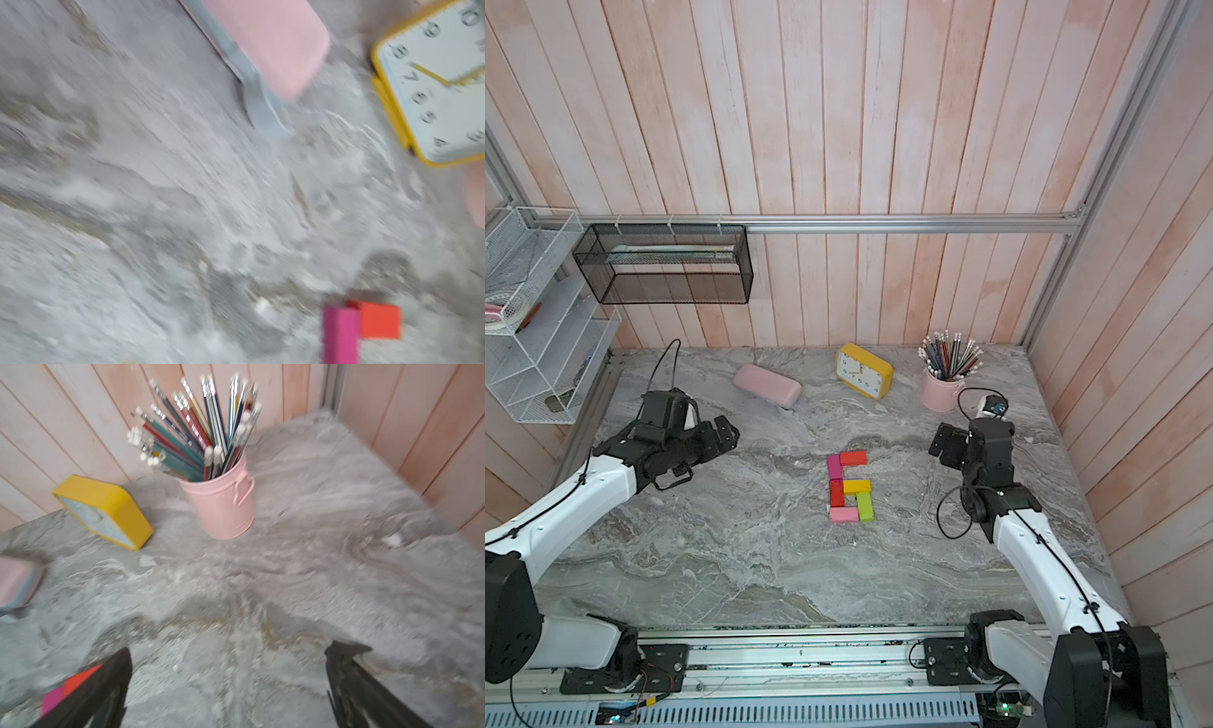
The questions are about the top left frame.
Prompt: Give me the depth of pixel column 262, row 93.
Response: 261 millimeters

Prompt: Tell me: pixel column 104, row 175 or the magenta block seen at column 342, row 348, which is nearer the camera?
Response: Pixel column 104, row 175

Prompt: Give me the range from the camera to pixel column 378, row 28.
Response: 421 millimeters

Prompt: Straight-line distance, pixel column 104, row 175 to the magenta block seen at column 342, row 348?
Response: 235 millimeters

